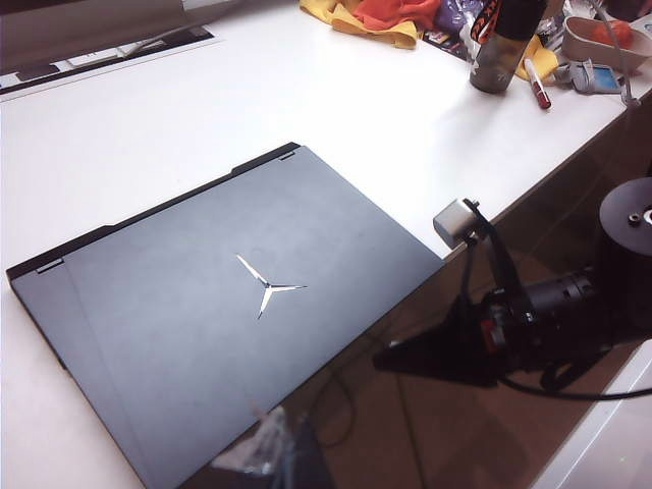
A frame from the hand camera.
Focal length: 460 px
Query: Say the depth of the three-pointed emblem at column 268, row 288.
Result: The depth is 0.466 m.
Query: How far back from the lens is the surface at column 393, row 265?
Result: The depth is 0.513 m.
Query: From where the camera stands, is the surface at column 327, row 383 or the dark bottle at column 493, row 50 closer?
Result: Closer: the dark bottle at column 493, row 50
